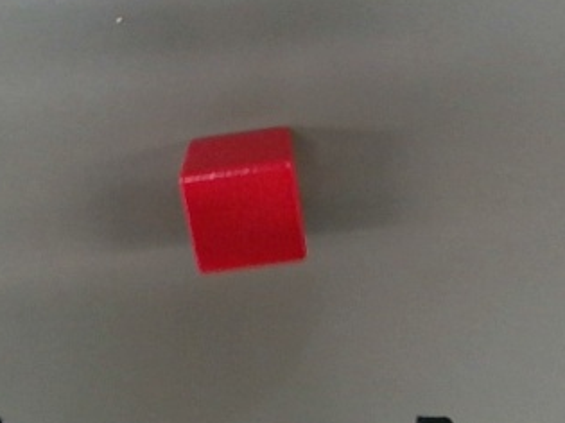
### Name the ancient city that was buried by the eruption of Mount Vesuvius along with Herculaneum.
Pompeii

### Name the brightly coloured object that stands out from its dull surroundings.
A red block

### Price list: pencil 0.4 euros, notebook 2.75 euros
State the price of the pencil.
The pencil costs 0.4 euros.

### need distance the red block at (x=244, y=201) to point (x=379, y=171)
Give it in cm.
They're about 8.3 cm apart.

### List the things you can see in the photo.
There is a red block on a plain grey surface, with a bit of something black at the bottom edge.

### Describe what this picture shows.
A single red block sits on a smooth grey surface, casting soft shadows to its sides.

